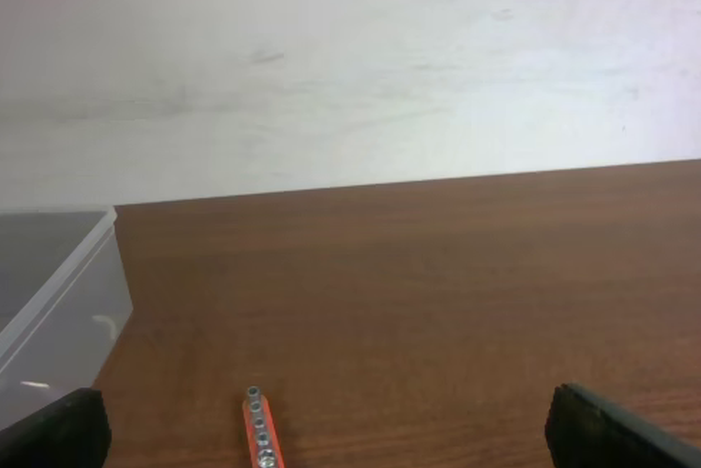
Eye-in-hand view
Looking at the image, how far left or right of the fingertips is the container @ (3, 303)? Give it in centimetres. Answer in a sentence.

My estimate is 29.6 centimetres left.

How much farther forward along the tool axis is the container than the fingertips? Give it in centimetres. Tell me briefly.

28.0 centimetres ahead.

